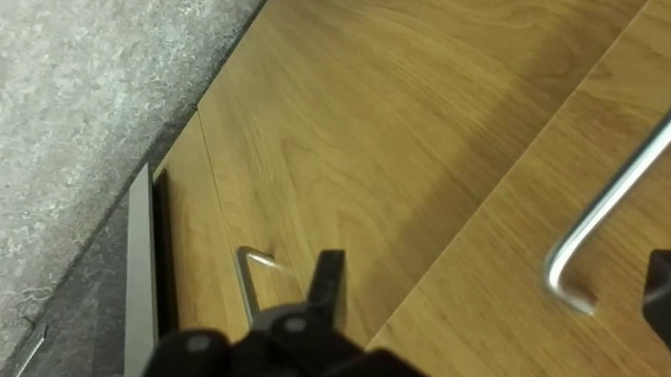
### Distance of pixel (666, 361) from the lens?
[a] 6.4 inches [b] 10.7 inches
[a] 6.4 inches

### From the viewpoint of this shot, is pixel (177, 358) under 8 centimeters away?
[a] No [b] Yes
[a] No

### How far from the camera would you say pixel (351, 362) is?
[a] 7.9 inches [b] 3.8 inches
[b] 3.8 inches

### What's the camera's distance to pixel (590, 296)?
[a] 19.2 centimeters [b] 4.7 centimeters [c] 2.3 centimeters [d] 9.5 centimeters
[a] 19.2 centimeters

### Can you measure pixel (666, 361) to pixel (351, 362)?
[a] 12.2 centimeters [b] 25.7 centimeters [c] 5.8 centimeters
[a] 12.2 centimeters

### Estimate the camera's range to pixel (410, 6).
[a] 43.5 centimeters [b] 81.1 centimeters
[a] 43.5 centimeters

